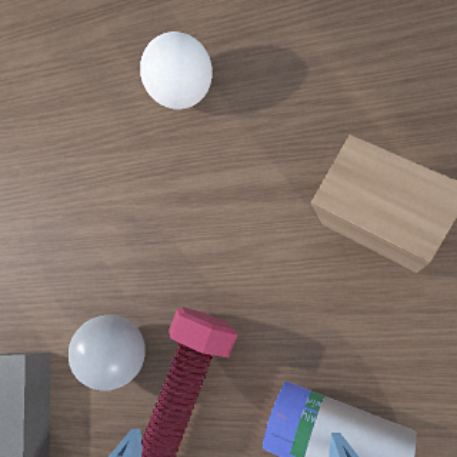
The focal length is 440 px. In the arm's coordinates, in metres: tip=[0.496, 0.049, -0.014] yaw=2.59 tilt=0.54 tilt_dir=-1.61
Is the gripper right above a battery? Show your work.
Battery: at (313, 426)
Going straight down, the gripper lands at: (281, 396)
Offset right in the image ~ 0.020 m
Offset up in the image ~ -0.005 m
Image right, in the arm's axes = (cos(yaw), sin(yaw)) = (cos(2.59), sin(2.59)) = (-0.852, 0.524)
Image up, in the arm's axes = (-sin(yaw), cos(yaw)) = (-0.524, -0.852)
Move = offset right * image right + offset up * image up = 0.020 * (-0.852, 0.524) + (-0.005) * (-0.524, -0.852) = (-0.014, 0.015) m
New position = tip + move = (0.496, 0.049) + (-0.014, 0.015) = (0.482, 0.064) m
Length of the move = sqrt((-0.014)**2 + 0.015**2) = 0.021 m
Lined up (within 0.02 m)? 0.021 >= 0.02, so no
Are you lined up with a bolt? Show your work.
Bolt: at (177, 400)
Going straight down, the gripper lands at: (281, 396)
Offset right in the image ~ -0.047 m
Offset up in the image ~ -0.001 m
Image right, in the arm's axes = (cos(yaw), sin(yaw)) = (cos(2.59), sin(2.59)) = (-0.852, 0.524)
Image up, in the arm's axes = (-sin(yaw), cos(yaw)) = (-0.524, -0.852)
Move = offset right * image right + offset up * image up = -0.047 * (-0.852, 0.524) + (-0.001) * (-0.524, -0.852) = (0.041, -0.024) m
New position = tip + move = (0.496, 0.049) + (0.041, -0.024) = (0.537, 0.025) m
Length of the move = sqrt(0.041**2 + (-0.024)**2) = 0.048 m
Lined up (within 0.02 m)? 0.048 >= 0.02, so no
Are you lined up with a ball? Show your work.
Ball: at (106, 353)
Going straight down, the gripper lands at: (281, 396)
Offset right in the image ~ -0.081 m
Offset up in the image ~ 0.022 m
Image right, in the arm's axes = (cos(yaw), sin(yaw)) = (cos(2.59), sin(2.59)) = (-0.852, 0.524)
Image up, in the arm's axes = (-sin(yaw), cos(yaw)) = (-0.524, -0.852)
Move = offset right * image right + offset up * image up = -0.081 * (-0.852, 0.524) + 0.022 * (-0.524, -0.852) = (0.057, -0.061) m
New position = tip + move = (0.496, 0.049) + (0.057, -0.061) = (0.553, -0.012) m
Length of the move = sqrt(0.057**2 + (-0.061)**2) = 0.083 m
Lined up (within 0.02 m)? 0.083 >= 0.02, so no
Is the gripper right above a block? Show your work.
Block: at (389, 203)
Going straight down, the gripper lands at: (281, 396)
Offset right in the image ~ 0.053 m
Offset up in the image ~ 0.088 m
Image right, in the arm's axes = (cos(yaw), sin(yaw)) = (cos(2.59), sin(2.59)) = (-0.852, 0.524)
Image up, in the arm's axes = (-sin(yaw), cos(yaw)) = (-0.524, -0.852)
Move = offset right * image right + offset up * image up = 0.053 * (-0.852, 0.524) + 0.088 * (-0.524, -0.852) = (-0.091, -0.047) m
New position = tip + move = (0.496, 0.049) + (-0.091, -0.047) = (0.405, 0.002) m
Length of the move = sqrt((-0.091)**2 + (-0.047)**2) = 0.102 m
Lined up (within 0.02 m)? 0.102 >= 0.02, so no
